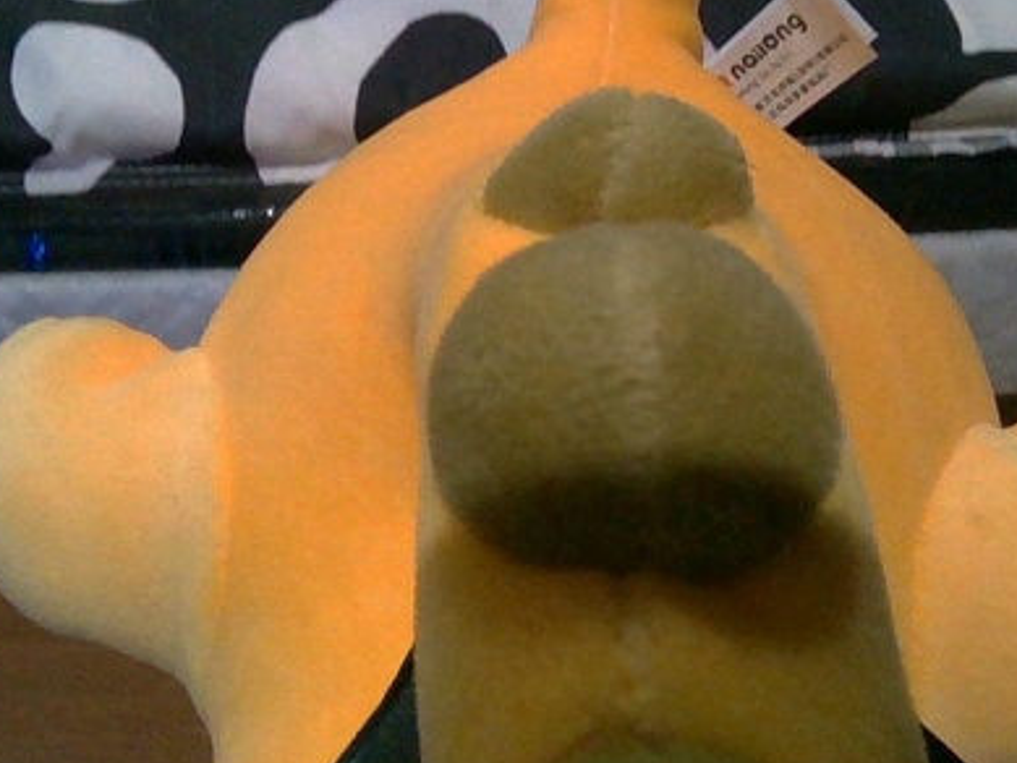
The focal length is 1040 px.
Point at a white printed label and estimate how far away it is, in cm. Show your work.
Position in the image: (809, 40)
Edges: (761, 14), (830, 90)
Size in pixels = sqrt((830 - 761)**2 + (90 - 14)**2) = 103 px
Actual size ~ 2.0 cm
Distance = focal length * actual size / size in pixels = 1040 * 2.0 / 103 = 20.2 cm
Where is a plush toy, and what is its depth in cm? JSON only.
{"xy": [584, 372], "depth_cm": 6.2}
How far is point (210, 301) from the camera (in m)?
0.27
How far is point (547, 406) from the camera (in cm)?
6.2
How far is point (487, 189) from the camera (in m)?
0.08
